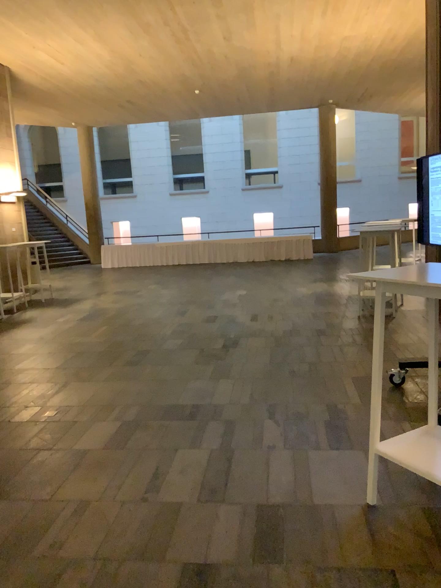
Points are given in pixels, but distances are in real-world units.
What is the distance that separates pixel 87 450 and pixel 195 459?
75cm

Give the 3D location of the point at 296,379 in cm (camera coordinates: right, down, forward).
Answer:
(69, 82, 437)

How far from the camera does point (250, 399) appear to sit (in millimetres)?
3957

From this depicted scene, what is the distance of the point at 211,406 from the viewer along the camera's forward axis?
3.86 metres

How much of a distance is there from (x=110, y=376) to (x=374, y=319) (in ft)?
10.1

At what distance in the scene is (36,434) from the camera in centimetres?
351

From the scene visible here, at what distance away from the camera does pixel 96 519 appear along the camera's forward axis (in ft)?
8.13

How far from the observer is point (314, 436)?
10.6 ft

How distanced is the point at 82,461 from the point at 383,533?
5.96ft

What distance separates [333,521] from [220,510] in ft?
1.84

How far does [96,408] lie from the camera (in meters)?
3.91

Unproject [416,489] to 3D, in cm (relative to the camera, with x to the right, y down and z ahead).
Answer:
(101, 104, 251)

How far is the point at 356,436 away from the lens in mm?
3166

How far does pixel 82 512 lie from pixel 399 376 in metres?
2.68

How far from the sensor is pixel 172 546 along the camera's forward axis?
7.35ft

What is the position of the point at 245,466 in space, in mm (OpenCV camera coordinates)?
(157, 1067, 2910)

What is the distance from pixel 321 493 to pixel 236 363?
7.91 feet

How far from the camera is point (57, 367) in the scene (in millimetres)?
4961
